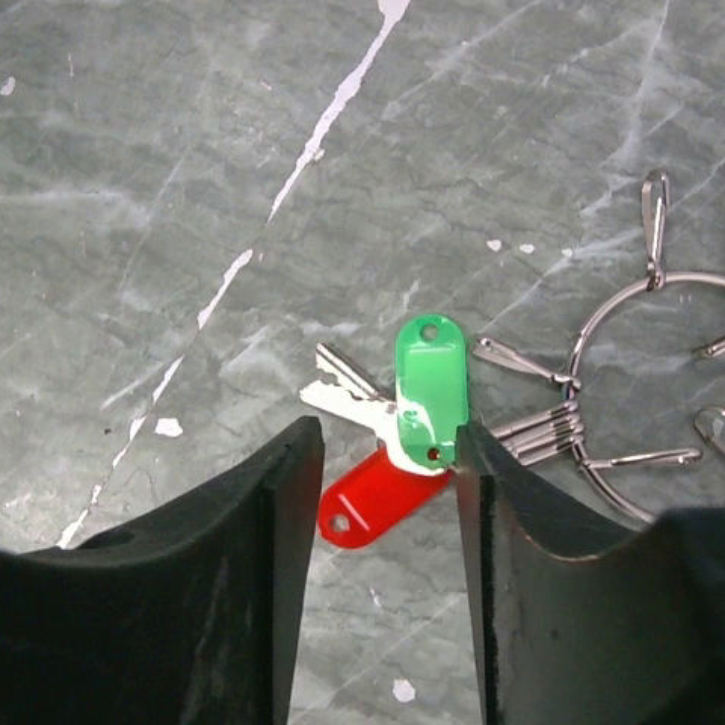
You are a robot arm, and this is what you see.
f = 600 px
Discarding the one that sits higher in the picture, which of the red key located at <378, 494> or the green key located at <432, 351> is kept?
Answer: the red key
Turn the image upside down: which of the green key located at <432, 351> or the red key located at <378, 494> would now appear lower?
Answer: the green key
